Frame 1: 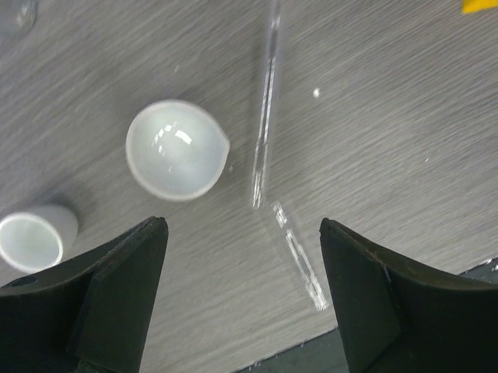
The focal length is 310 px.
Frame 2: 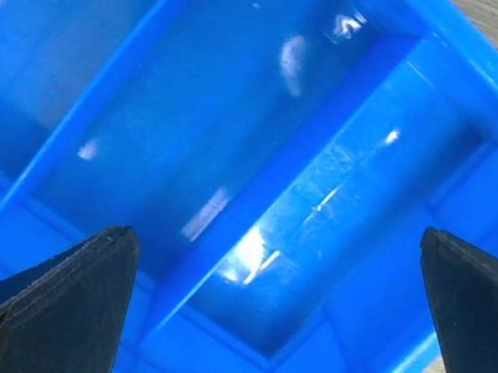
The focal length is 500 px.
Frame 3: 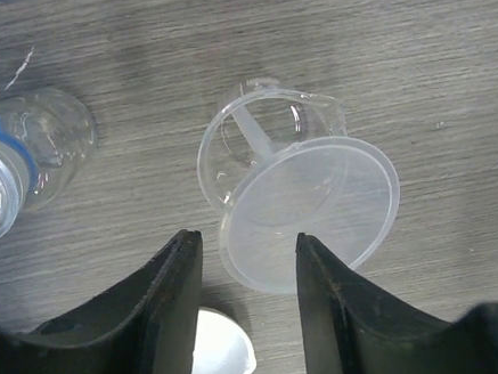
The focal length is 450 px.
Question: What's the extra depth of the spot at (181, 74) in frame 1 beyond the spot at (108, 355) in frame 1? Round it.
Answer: 5 in

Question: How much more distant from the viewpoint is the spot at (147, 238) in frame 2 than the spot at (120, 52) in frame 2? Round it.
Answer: 3 in

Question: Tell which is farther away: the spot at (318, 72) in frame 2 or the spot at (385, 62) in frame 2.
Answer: The spot at (318, 72) in frame 2

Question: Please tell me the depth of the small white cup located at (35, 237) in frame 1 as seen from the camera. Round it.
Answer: 9 in

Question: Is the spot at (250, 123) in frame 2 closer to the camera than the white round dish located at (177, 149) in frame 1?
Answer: No

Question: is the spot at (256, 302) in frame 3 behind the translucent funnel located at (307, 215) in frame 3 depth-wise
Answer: Yes

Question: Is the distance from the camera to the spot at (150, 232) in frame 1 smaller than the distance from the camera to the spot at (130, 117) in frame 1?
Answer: Yes

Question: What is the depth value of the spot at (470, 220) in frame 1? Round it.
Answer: 9 in

